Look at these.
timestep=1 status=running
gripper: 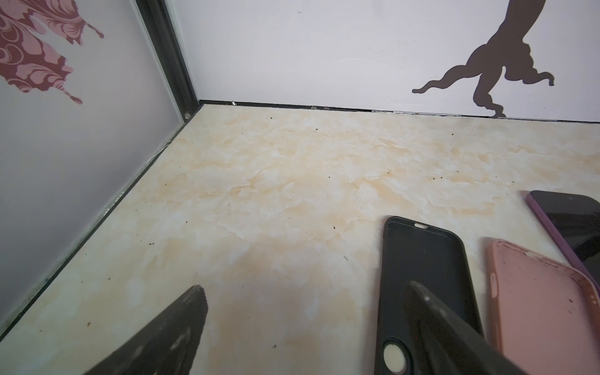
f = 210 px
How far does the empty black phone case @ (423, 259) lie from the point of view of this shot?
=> About 201 mm
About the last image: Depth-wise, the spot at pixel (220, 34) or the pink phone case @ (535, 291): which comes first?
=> The pink phone case @ (535, 291)
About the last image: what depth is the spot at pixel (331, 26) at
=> About 369 mm
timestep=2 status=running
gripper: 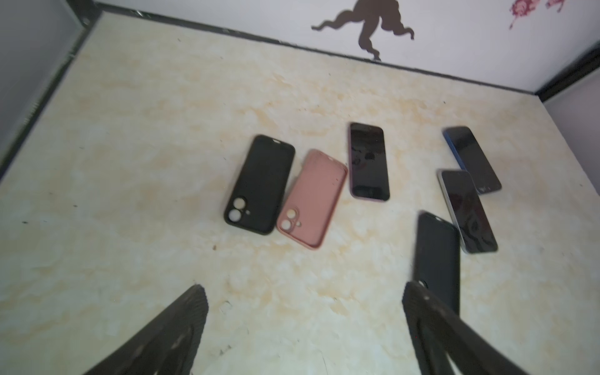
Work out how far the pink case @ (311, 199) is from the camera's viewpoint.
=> About 338 mm
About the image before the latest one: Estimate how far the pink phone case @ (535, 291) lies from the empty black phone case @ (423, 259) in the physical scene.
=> About 96 mm
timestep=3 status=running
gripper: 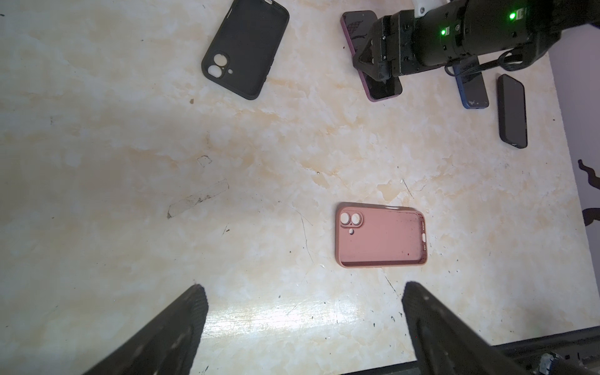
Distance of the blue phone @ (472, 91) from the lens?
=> About 420 mm
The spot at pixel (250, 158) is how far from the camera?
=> About 262 mm
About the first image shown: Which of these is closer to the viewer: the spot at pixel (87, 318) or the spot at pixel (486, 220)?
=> The spot at pixel (87, 318)
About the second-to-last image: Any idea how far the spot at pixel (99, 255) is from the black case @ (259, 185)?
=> About 208 mm
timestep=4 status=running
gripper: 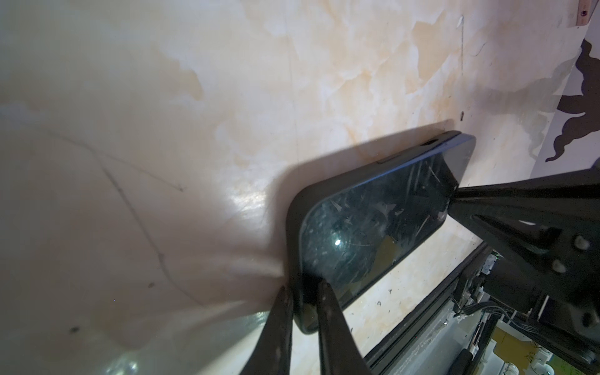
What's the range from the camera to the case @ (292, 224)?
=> About 80 mm
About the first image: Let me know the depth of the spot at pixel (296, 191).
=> About 265 mm
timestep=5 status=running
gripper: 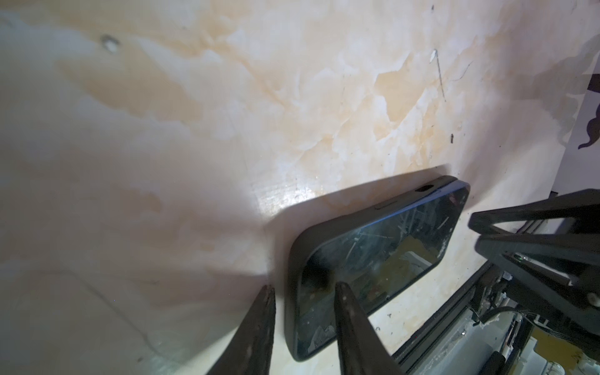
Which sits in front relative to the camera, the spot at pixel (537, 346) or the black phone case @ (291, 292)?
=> The black phone case @ (291, 292)
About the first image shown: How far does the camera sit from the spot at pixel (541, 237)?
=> About 227 mm
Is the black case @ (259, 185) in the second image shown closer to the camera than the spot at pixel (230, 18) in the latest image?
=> No
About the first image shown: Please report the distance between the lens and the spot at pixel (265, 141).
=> About 337 mm
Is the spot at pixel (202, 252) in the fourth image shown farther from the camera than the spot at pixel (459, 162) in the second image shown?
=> No
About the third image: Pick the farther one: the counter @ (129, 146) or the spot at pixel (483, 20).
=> The counter @ (129, 146)
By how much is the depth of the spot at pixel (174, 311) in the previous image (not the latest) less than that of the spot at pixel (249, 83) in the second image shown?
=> 339 mm
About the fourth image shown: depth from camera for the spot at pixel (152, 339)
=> About 66 mm
